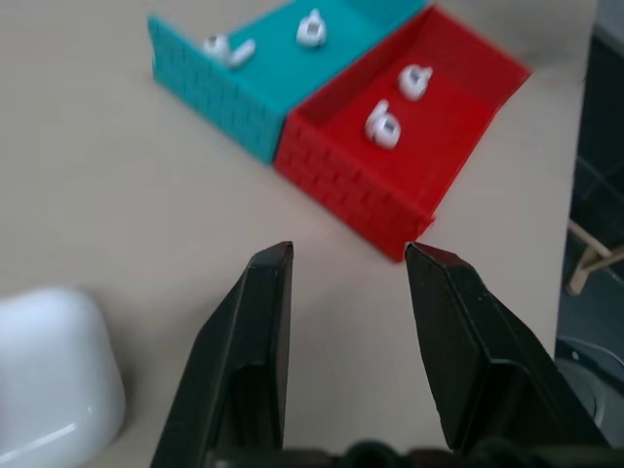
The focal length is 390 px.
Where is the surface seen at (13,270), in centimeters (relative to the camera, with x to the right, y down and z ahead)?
(-9.5, 1.1, 12.0)

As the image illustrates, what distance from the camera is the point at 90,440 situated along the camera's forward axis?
9.8cm

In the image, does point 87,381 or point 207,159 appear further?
point 207,159

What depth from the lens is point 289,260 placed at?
0.09m

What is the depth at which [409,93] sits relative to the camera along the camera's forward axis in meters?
0.23

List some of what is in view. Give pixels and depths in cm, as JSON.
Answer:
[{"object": "white case", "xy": [54, 374], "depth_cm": 9.9}]

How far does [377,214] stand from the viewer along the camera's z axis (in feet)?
0.50

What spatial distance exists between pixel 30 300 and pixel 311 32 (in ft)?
0.62

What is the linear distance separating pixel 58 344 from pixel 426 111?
0.21 m

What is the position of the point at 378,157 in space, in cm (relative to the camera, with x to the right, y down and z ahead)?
(3.3, -4.0, 19.4)

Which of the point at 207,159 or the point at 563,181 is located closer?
the point at 207,159

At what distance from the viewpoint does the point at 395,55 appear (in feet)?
0.76

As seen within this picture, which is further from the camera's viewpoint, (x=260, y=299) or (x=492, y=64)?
(x=492, y=64)

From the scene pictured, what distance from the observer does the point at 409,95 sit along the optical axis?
0.745 ft

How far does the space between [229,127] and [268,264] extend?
109 millimetres

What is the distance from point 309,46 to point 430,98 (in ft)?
0.26

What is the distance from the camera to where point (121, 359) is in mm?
116

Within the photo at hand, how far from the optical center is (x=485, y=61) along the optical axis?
0.23m
